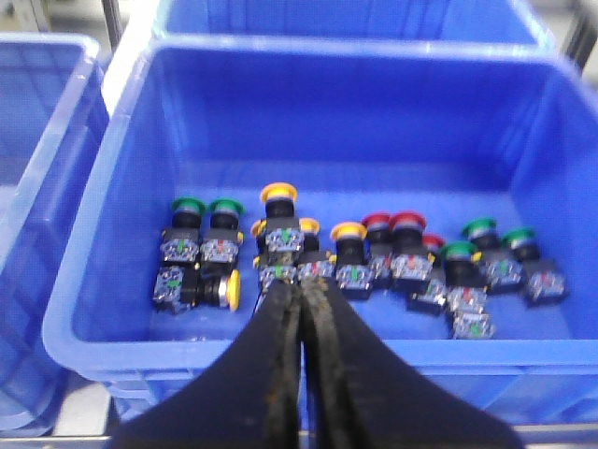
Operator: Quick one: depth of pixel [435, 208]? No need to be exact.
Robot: It's roughly 0.54 m from the lens.
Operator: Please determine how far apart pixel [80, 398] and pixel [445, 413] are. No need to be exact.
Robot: The distance is about 0.39 m.
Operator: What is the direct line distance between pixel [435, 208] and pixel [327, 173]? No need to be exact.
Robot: About 0.14 m, straight-line.
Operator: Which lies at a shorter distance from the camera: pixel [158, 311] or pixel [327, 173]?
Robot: Pixel [158, 311] is the nearer one.
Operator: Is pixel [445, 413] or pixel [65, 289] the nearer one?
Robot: Pixel [445, 413], I think.
